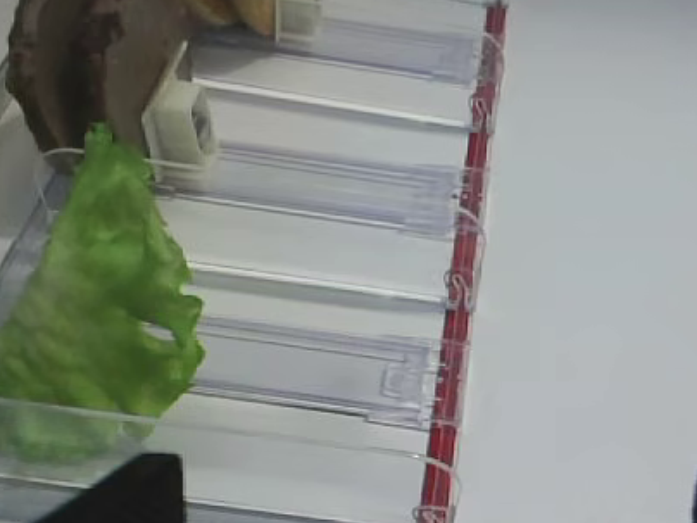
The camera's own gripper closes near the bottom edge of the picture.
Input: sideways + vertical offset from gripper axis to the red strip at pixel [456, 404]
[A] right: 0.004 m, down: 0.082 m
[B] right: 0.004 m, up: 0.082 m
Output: [A] right: 0.004 m, down: 0.082 m
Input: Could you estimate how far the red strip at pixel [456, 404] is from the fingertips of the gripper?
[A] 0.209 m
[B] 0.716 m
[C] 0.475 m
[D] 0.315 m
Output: [A] 0.209 m
